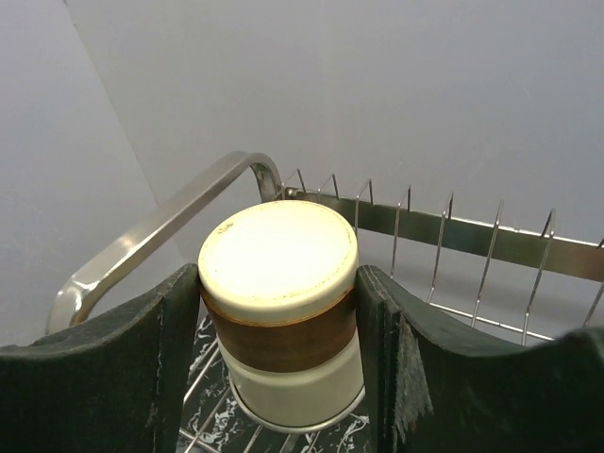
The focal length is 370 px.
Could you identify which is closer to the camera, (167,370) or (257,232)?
(167,370)

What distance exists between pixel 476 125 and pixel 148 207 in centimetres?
57.1

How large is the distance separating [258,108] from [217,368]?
41.7 centimetres

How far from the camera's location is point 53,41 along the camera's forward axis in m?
0.493

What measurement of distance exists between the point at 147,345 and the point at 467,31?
31.8 centimetres

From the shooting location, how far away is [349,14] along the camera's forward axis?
1.075ft

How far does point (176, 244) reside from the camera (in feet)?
2.492

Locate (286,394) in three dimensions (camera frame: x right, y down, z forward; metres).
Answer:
(-0.006, 0.063, 0.142)

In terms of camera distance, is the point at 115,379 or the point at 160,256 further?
the point at 160,256

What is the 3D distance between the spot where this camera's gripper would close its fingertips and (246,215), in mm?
29

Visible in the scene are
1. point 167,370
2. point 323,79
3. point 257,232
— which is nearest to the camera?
point 167,370

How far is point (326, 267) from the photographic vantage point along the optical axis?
127mm

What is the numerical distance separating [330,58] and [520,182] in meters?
0.209

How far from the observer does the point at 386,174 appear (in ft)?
1.301

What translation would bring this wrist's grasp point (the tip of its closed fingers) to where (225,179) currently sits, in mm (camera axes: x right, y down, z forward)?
(-45, -51, 104)

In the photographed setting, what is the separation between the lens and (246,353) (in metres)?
0.134

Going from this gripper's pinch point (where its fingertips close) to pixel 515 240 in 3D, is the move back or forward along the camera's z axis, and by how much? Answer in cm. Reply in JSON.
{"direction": "forward", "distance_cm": 9.0}

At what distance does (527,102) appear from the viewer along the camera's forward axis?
0.290 m

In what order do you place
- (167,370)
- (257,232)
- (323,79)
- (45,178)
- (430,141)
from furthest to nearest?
(45,178) > (323,79) > (430,141) > (257,232) > (167,370)

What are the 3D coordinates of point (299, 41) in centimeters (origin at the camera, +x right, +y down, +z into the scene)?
(-0.3, -18.7, 36.5)

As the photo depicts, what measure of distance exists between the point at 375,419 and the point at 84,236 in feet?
2.004

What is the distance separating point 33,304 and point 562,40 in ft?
2.324

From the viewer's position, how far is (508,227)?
0.240m

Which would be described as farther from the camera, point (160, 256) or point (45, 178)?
point (160, 256)

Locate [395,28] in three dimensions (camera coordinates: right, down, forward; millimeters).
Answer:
(79, -171, 314)

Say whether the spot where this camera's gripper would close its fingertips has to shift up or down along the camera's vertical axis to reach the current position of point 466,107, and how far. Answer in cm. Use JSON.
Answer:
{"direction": "up", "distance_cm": 12.2}

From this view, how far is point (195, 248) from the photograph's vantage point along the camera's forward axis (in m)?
0.722
